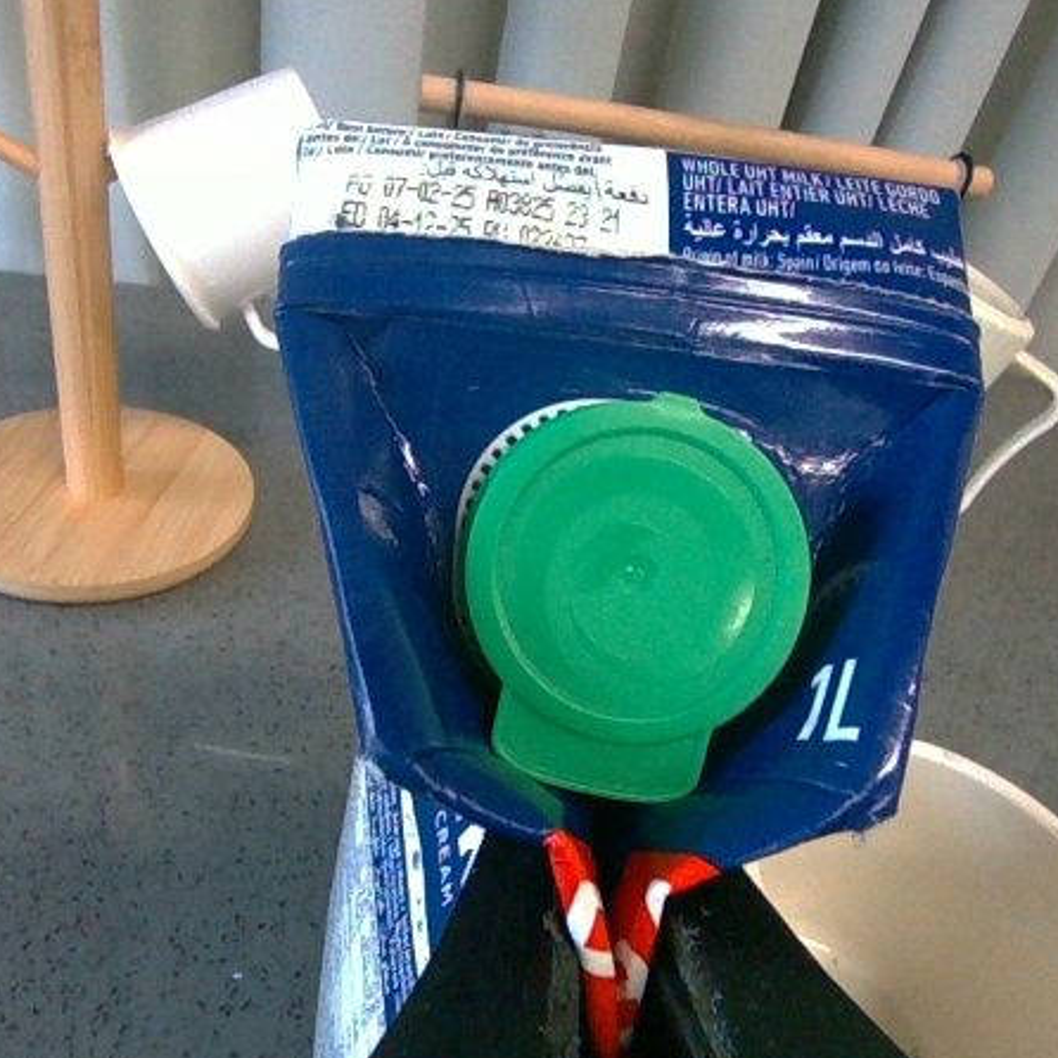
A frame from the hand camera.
**How far should the jaws open to grab the green cap?**
2.9 cm

**distance from the wooden mug tree located at x=79, y=430 to the small white cup located at x=205, y=181?**
11.6 cm

**Estimate depth: the green cap.**
7.7 cm

